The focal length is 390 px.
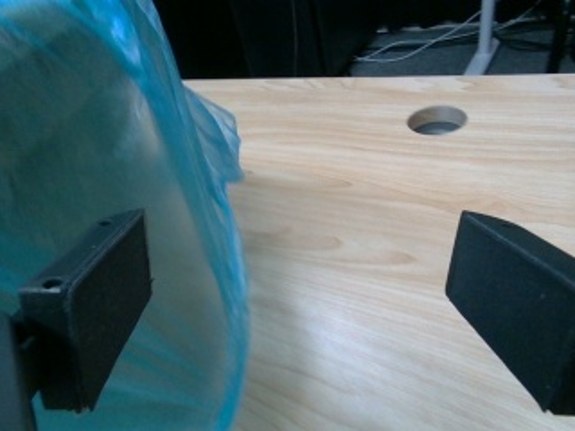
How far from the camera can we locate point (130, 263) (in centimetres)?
8.6

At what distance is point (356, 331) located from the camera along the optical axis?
22.8cm

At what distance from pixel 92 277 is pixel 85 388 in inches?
0.77

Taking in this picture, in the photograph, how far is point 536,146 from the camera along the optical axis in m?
0.307

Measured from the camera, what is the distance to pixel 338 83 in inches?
18.28

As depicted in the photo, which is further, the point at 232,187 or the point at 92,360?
the point at 232,187

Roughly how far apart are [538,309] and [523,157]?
0.877 feet

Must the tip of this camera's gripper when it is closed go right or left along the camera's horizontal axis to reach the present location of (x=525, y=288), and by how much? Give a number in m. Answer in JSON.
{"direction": "right", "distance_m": 0.045}

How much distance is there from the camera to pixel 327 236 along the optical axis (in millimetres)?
287

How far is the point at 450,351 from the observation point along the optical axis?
0.208 meters

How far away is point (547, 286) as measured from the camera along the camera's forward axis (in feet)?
0.240

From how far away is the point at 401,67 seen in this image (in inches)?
67.82

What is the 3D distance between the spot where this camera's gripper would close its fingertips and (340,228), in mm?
182

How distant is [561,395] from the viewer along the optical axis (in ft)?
0.234

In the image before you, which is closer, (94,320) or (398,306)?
(94,320)

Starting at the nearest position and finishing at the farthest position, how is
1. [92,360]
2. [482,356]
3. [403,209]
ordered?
[92,360] < [482,356] < [403,209]

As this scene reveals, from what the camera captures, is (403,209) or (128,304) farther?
(403,209)

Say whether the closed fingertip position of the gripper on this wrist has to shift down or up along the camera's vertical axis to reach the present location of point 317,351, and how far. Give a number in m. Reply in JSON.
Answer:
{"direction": "down", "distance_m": 0.069}

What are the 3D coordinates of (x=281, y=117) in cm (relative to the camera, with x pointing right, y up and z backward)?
(-0.8, 11.0, -43.7)

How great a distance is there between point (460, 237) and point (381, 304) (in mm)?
147

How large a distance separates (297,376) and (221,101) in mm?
391

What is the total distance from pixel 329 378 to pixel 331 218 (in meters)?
0.124

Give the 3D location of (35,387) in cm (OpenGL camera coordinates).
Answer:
(-4.2, -2.9, -6.2)

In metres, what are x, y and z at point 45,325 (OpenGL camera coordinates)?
(-0.040, -0.019, -0.062)

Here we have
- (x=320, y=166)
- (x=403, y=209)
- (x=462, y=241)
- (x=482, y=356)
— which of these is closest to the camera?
(x=462, y=241)

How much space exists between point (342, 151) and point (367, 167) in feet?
0.120

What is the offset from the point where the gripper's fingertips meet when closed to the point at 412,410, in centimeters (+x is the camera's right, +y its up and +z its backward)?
(5.9, -8.5, -7.8)
